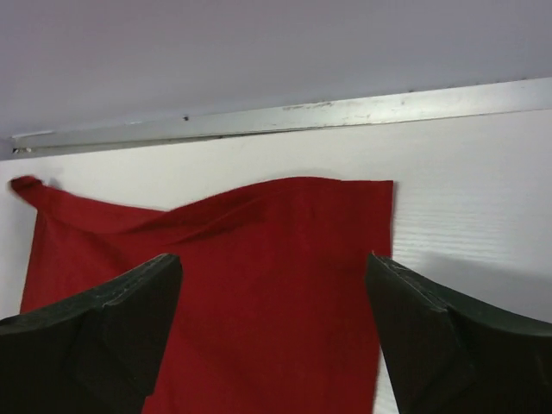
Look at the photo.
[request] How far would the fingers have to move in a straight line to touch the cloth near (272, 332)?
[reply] 4.1 in.
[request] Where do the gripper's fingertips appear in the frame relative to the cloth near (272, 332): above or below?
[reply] Above.
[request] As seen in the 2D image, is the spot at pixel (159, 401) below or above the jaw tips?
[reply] Below.
